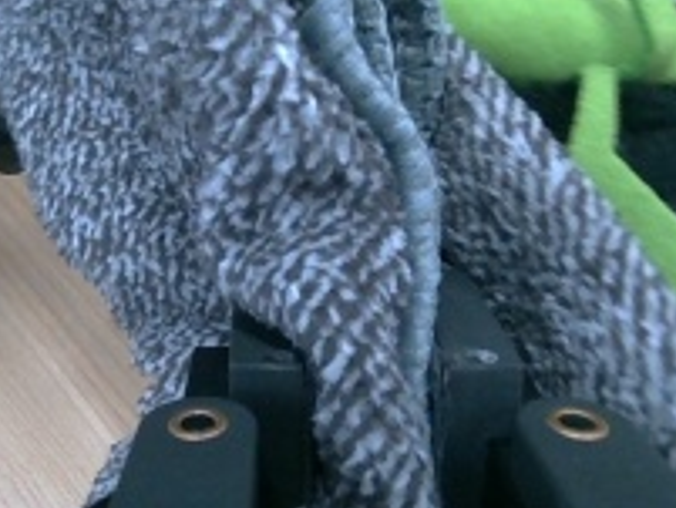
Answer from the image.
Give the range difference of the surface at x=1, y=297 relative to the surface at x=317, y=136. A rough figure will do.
My estimate is 16 centimeters.
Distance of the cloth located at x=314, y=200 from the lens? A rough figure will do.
Depth: 8 centimeters.
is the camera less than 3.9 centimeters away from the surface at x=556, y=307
no
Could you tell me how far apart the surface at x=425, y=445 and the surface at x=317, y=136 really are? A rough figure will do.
3 centimeters or so.
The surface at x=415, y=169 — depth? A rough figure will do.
8 centimeters.
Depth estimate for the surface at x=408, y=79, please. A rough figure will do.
Somewhere near 9 centimeters.
